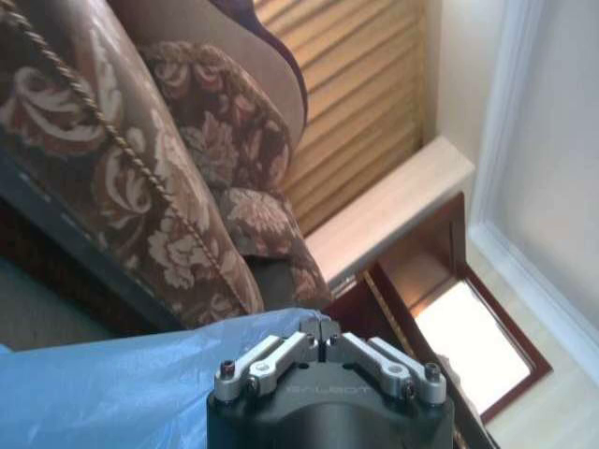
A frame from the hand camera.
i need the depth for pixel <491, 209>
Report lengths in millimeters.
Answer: Approx. 3156 mm.
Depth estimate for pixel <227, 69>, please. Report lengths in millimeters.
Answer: Approx. 1321 mm.
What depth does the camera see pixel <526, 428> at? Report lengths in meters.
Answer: Approx. 2.40 m.
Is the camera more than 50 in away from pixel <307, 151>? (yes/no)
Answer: Yes.
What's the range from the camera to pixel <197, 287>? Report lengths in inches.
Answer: Approx. 35 in.
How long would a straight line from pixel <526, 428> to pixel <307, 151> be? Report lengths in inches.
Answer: Approx. 101 in.
